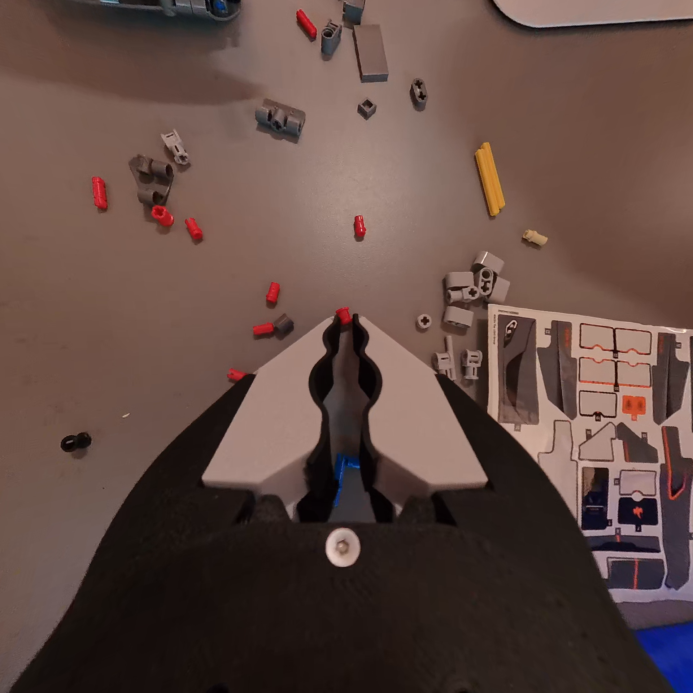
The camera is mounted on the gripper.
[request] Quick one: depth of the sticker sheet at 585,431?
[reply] 6.2 inches.
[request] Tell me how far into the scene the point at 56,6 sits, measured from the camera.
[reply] 6.2 inches.
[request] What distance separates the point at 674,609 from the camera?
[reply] 6.1 inches.
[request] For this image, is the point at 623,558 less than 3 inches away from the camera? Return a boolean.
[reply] False
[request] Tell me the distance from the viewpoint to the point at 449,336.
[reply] 6.2 inches.
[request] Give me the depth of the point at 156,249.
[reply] 6.0 inches.
